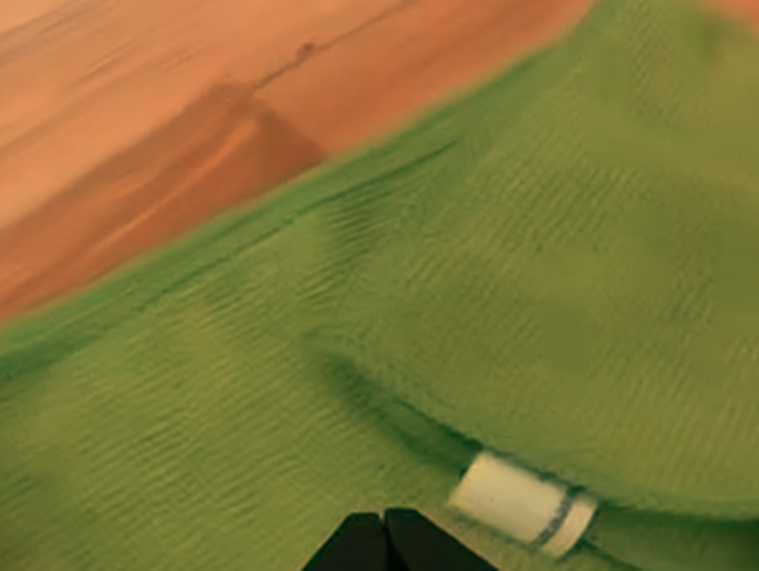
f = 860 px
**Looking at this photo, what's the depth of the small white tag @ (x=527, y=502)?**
roughly 5.8 inches

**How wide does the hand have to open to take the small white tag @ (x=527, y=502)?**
roughly 0.5 inches

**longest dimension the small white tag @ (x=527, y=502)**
roughly 0.9 inches

